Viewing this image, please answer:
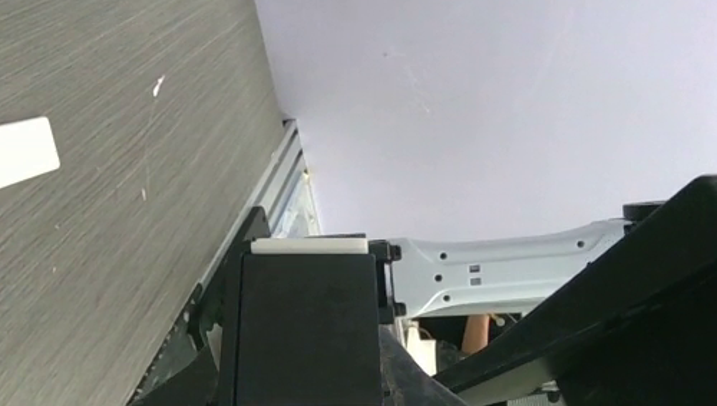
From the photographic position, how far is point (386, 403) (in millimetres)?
89

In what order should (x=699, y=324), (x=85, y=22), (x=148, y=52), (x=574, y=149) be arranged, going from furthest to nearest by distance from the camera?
(x=574, y=149), (x=148, y=52), (x=85, y=22), (x=699, y=324)

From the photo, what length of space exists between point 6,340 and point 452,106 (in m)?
0.602

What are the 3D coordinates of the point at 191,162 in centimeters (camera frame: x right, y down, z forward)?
(-13.8, -3.3, 50.6)

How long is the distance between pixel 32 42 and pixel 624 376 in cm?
32.1

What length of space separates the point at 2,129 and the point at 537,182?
0.661 metres

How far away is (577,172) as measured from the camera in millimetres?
806

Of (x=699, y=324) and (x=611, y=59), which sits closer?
(x=699, y=324)

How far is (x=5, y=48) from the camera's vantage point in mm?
306

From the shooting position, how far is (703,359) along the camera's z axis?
17.1cm

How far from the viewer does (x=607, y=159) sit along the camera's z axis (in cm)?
79.4

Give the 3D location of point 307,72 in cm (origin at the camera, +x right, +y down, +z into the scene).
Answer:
(-6.4, -15.9, 77.6)

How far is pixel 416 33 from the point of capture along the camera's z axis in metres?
0.741

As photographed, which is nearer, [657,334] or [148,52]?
[657,334]

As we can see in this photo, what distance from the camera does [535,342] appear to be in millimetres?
189

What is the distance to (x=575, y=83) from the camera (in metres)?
0.753

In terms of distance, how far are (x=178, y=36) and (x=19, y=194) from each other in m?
0.243

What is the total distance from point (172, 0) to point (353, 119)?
336 mm

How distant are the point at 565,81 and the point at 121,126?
53.5cm

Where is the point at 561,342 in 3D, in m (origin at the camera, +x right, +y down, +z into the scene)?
(0.060, 0.042, 0.186)

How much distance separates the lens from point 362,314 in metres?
0.090

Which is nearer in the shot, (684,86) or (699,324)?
(699,324)

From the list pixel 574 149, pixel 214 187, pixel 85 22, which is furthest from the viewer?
pixel 574 149
